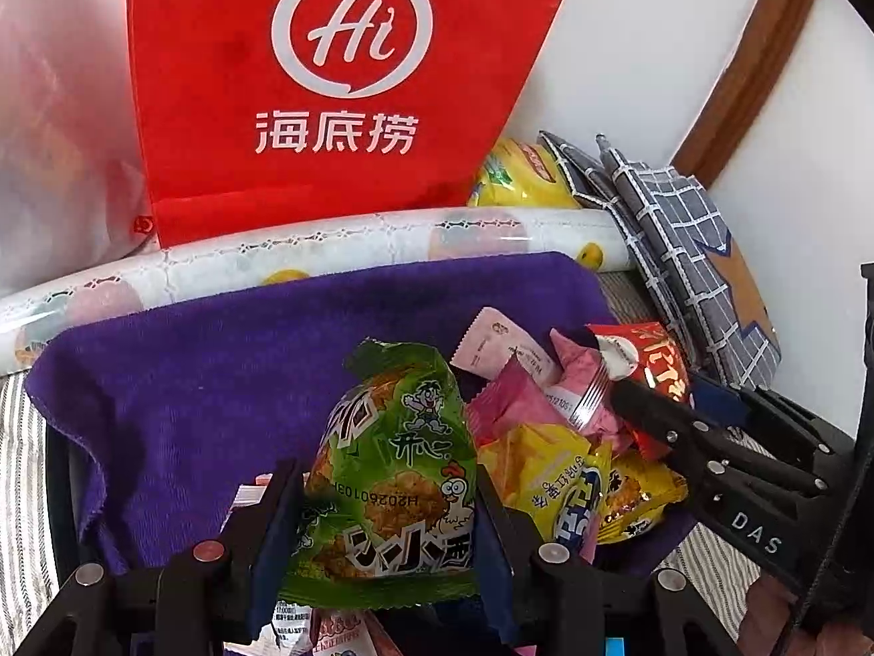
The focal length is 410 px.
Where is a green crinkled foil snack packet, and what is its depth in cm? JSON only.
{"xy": [386, 533], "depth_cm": 9.7}
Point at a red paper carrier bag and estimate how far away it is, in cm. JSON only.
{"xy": [323, 65], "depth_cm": 16.9}
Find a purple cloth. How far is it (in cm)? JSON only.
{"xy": [181, 400], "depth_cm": 18.9}
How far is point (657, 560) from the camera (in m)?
0.15
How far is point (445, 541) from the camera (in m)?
0.10
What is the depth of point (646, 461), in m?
0.17
